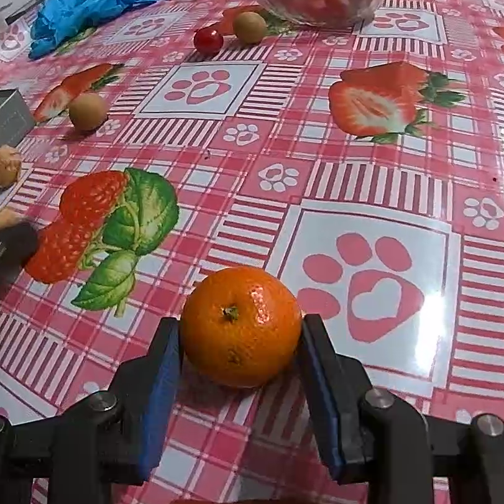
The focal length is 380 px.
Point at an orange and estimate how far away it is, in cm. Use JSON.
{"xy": [240, 306], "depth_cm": 10.6}
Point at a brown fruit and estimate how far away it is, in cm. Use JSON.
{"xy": [250, 26], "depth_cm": 25.9}
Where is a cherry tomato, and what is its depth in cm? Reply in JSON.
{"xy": [209, 38], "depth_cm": 26.3}
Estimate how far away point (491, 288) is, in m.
0.121
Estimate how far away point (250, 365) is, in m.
0.102
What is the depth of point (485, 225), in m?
0.138
